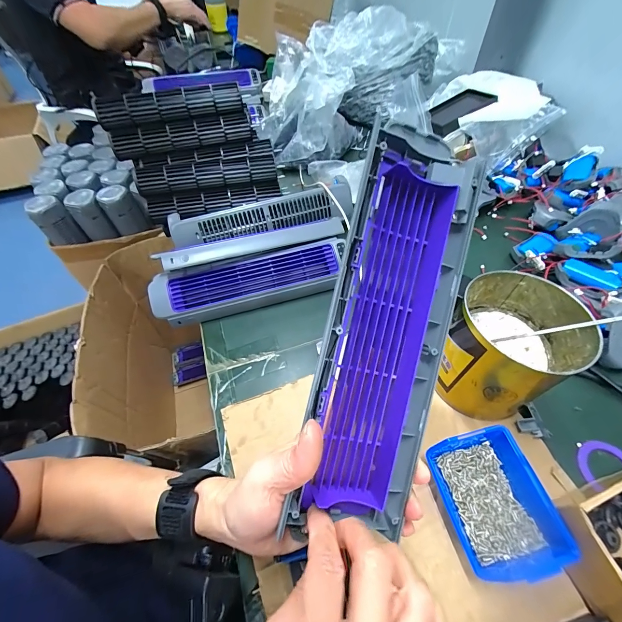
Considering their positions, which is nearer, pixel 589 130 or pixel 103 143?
pixel 589 130

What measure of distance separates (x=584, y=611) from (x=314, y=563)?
277 mm

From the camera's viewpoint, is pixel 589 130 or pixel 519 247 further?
pixel 589 130

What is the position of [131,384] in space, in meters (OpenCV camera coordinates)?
(-0.480, 0.196, 0.809)

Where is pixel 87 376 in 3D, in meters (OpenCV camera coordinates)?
(-0.464, 0.136, 0.630)

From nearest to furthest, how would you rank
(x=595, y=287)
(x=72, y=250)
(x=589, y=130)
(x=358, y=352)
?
(x=358, y=352) < (x=595, y=287) < (x=589, y=130) < (x=72, y=250)

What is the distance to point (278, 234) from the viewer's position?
45.7 cm

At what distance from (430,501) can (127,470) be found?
0.948ft

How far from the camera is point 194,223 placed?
1.517ft

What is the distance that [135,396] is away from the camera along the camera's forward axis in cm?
81.3

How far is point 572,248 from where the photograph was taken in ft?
1.477

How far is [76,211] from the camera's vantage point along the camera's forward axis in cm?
77.2

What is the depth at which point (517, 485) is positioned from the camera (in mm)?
301

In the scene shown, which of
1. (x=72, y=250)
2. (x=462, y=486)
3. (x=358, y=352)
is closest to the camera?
(x=358, y=352)

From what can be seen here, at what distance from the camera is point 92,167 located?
809 mm

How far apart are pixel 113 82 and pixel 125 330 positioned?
27.62 inches

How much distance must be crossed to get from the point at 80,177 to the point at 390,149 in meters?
0.910

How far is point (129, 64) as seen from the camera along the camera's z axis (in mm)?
1043

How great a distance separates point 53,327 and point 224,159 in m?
0.857

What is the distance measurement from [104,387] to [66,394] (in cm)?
30.1

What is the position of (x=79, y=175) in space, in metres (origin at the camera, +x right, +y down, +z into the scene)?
(-0.603, -0.353, 0.790)

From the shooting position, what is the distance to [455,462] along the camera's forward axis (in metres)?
0.314

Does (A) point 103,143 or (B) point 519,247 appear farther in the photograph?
(A) point 103,143
